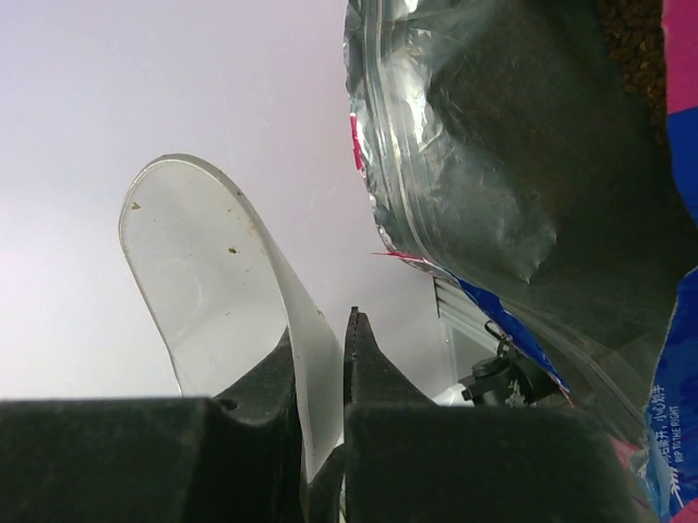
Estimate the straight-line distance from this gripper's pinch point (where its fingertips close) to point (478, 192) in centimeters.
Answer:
9.9

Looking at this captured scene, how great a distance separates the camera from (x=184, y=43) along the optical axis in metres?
0.580

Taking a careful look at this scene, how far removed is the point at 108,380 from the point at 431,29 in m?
0.677

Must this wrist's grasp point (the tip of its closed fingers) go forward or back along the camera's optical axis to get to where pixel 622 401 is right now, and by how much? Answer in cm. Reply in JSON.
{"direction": "back", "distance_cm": 2.5}

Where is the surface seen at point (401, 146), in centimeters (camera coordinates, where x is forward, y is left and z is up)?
(19.3, -2.3, 5.3)

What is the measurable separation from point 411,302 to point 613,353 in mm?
692

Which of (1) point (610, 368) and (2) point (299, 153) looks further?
(2) point (299, 153)

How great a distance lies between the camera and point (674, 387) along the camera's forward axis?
0.090 metres

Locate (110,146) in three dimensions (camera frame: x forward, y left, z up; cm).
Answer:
(57.6, 32.8, 15.9)

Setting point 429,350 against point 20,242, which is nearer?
point 20,242

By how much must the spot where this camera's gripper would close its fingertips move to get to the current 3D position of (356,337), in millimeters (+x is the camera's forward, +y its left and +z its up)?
(-33, -7, 0)

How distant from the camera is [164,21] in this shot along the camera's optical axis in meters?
0.564

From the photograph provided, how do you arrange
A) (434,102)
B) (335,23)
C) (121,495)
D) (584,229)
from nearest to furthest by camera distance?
(121,495), (434,102), (584,229), (335,23)

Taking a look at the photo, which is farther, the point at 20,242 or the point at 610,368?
the point at 20,242

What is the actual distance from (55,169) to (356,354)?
0.618 m

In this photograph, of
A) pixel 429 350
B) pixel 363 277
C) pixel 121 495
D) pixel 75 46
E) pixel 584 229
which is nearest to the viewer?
pixel 121 495

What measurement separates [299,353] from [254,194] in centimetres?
59.5

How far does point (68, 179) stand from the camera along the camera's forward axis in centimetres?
56.5

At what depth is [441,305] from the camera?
845 millimetres

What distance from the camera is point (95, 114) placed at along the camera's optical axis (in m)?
0.561

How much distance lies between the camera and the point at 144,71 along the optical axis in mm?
570

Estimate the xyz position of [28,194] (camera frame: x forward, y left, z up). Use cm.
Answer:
(55.1, 42.1, 9.0)

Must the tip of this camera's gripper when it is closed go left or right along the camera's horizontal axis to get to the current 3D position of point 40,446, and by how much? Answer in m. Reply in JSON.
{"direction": "left", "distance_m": 0.017}

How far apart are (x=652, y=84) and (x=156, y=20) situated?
0.578 meters

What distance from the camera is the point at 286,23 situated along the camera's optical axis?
2.038 ft

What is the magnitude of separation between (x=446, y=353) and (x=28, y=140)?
2.564ft

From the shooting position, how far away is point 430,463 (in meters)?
0.031
